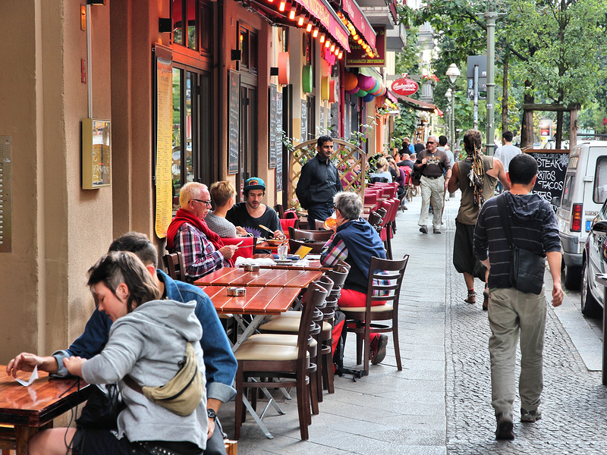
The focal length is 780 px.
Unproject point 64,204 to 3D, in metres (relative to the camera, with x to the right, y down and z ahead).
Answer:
(-1.54, -0.15, 5.06)

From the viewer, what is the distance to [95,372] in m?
2.88

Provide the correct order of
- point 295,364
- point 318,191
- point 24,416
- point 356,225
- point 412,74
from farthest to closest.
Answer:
point 412,74
point 318,191
point 356,225
point 295,364
point 24,416

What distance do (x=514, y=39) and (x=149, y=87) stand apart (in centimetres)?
1853

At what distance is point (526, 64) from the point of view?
2251cm

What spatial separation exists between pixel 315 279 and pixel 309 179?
5.35 metres

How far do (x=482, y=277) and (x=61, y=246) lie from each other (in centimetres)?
523

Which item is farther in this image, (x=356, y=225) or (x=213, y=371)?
(x=356, y=225)

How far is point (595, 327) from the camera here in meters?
8.43

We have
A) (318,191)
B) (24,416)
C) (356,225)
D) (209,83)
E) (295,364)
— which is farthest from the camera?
(318,191)

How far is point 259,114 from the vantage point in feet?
39.3

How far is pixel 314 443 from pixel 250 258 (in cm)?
272

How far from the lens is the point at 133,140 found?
6.69 m

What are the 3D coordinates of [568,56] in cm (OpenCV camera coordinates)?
(746, -481, 2190)

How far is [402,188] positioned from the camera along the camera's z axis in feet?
71.9

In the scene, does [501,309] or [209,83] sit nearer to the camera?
[501,309]

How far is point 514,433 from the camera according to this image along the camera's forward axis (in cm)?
522

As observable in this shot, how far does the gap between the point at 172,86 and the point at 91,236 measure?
8.61 ft

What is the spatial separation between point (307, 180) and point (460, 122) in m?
40.0

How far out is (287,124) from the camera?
48.1 ft

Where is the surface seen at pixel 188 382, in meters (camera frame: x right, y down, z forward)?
(-0.43, 0.58, 2.94)

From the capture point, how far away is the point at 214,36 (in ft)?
30.8

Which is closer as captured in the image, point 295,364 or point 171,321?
point 171,321
